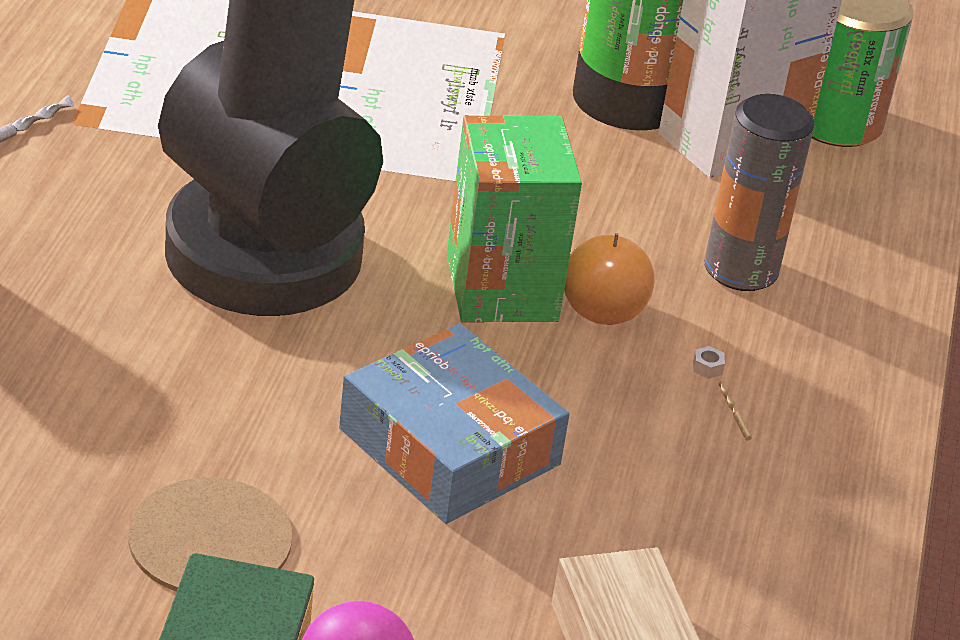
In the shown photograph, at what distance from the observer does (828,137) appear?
1.740 m

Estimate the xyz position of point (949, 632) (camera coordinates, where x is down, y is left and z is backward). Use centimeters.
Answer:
(34.4, -51.7, -253.0)

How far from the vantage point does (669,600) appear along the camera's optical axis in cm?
129.6

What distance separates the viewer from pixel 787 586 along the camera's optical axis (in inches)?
53.97

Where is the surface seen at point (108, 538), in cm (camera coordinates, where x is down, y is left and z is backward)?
(12.8, 21.7, -134.2)

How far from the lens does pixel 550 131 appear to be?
1.513m

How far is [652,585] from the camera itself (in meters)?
1.303

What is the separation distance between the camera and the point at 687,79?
1.684 metres

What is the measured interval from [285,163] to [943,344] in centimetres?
47.2

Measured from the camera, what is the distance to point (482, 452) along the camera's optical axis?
1.368m

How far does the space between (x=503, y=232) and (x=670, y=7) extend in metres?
0.277

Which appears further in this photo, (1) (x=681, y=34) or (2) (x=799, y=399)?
(1) (x=681, y=34)

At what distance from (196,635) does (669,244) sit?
532mm

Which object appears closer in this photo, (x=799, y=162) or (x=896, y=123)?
(x=799, y=162)

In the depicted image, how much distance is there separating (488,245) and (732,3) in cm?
27.2

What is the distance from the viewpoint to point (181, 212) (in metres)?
1.536

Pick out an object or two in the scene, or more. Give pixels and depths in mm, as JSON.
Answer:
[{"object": "can", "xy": [861, 71], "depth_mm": 1700}]

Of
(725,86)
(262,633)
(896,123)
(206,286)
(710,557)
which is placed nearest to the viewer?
(262,633)
